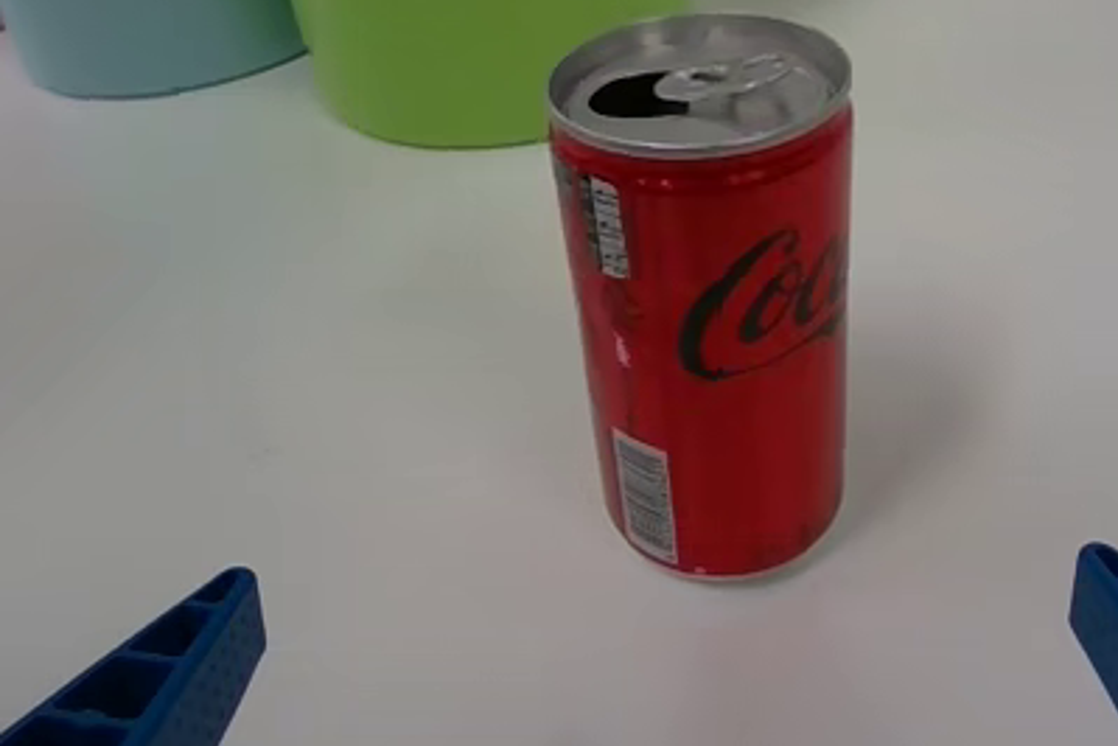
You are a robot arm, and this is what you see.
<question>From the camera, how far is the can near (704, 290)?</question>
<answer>Maybe 17.9 cm.</answer>
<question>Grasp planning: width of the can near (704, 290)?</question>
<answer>My estimate is 4.9 cm.</answer>
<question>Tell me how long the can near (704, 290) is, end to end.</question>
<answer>around 10.9 cm</answer>
